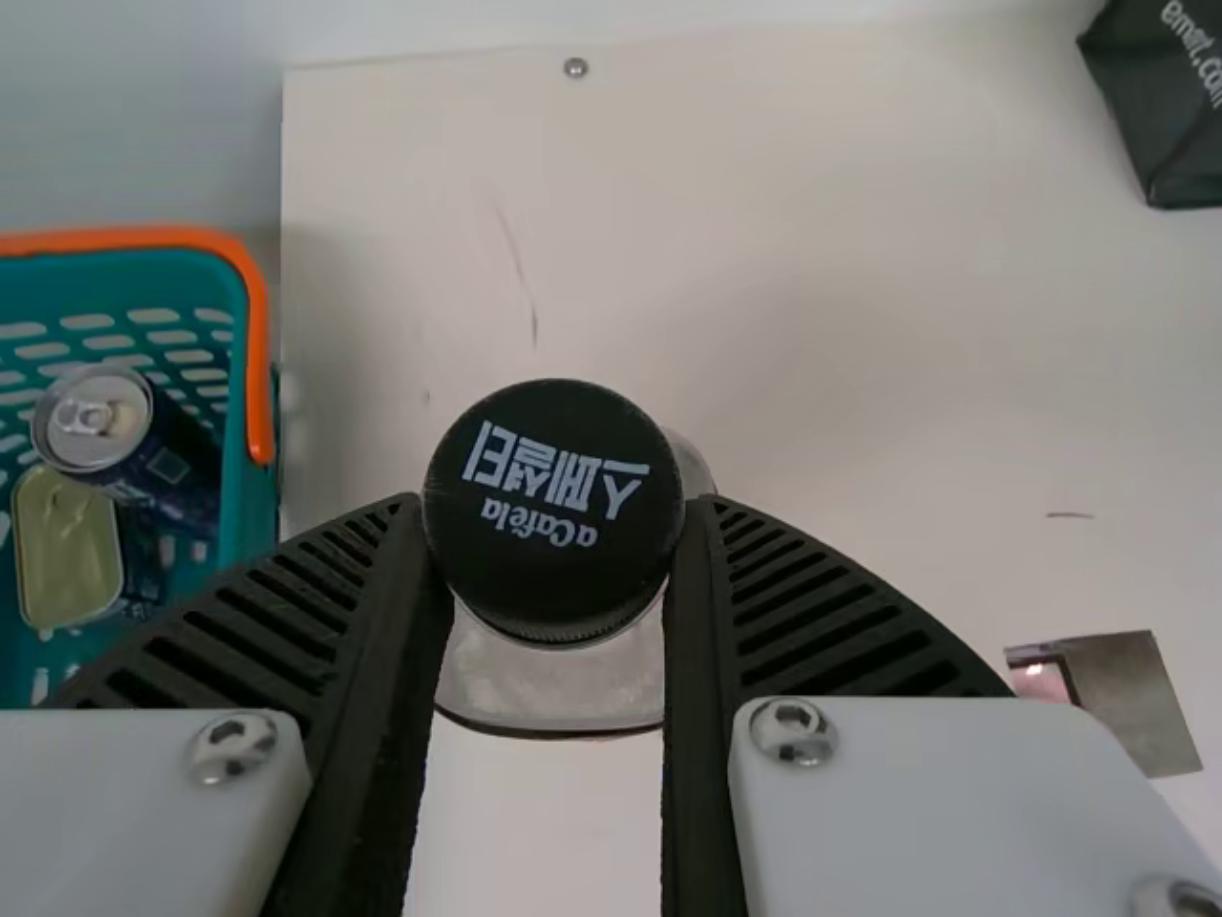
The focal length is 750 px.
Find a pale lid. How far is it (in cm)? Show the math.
Position in the image: (67, 551)
Edge pixels: (15, 553), (120, 543)
Apparent size = sqrt((120 - 15)**2 + (553 - 543)**2) = 105 px
Real size ~ 5.7 cm
Depth = focal length * real size / apparent size = 750 * 5.7 / 105 = 40.7 cm
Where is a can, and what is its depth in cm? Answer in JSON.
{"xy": [100, 421], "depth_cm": 34.0}
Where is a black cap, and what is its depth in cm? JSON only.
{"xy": [554, 511], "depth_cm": 10.9}
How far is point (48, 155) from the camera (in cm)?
45.5
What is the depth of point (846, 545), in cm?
34.4
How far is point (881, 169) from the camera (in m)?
0.42
